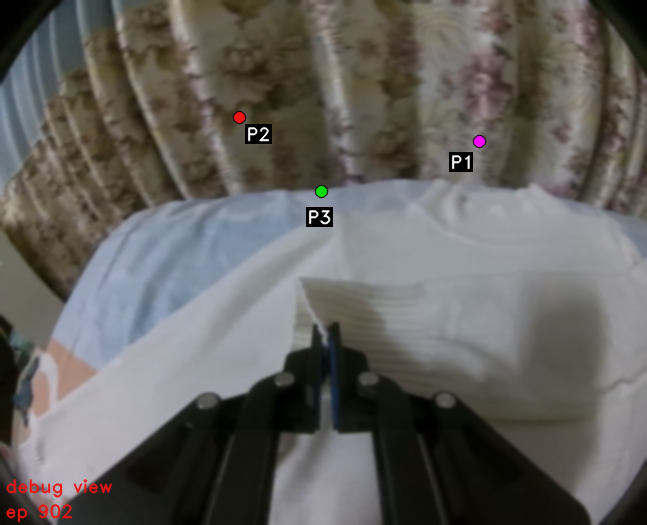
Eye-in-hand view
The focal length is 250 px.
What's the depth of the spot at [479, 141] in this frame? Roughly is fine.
290 mm
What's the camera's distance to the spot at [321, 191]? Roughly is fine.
250 mm
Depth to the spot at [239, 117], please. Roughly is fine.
337 mm
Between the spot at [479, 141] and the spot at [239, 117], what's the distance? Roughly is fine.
379 mm
